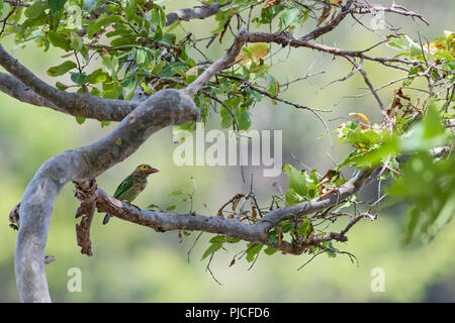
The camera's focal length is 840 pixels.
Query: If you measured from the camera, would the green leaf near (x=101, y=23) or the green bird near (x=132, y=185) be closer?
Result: the green leaf
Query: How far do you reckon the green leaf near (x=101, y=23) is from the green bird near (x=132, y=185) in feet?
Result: 2.8 feet
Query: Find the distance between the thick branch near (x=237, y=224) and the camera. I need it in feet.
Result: 7.9 feet
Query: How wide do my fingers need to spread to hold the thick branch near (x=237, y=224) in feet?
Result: 0.2 feet
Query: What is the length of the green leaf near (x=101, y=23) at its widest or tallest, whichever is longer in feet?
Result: 0.3 feet
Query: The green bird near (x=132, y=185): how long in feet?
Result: 0.9 feet
